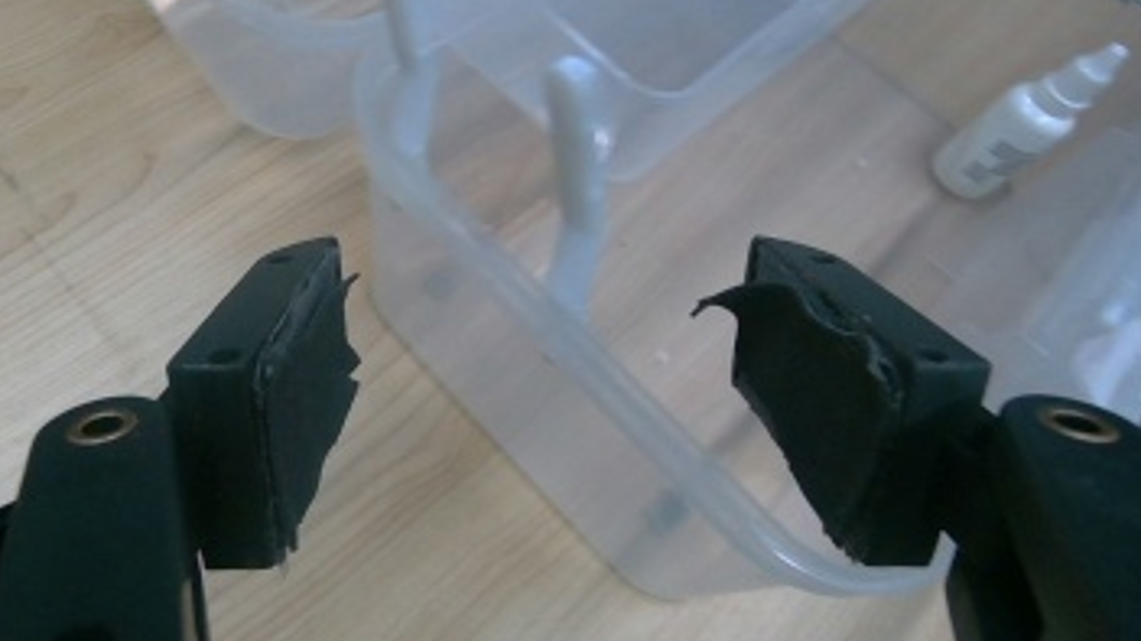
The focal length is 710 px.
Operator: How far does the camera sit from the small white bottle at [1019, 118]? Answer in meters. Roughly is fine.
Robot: 0.31
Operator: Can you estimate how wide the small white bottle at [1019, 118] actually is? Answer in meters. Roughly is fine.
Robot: 0.03
